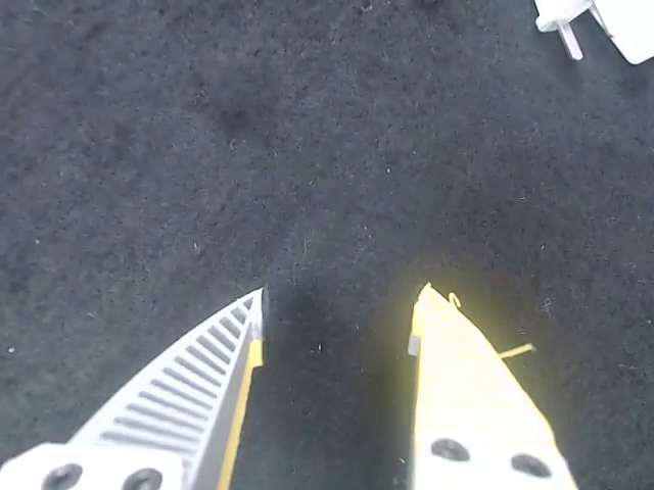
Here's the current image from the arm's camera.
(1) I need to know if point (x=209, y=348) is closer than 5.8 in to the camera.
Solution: yep
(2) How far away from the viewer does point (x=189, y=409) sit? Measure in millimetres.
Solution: 83 mm
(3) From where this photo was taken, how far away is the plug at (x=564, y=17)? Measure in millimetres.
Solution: 159 mm
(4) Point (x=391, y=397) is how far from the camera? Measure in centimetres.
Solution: 14.9 cm
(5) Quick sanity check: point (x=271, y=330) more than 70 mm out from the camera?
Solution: yep
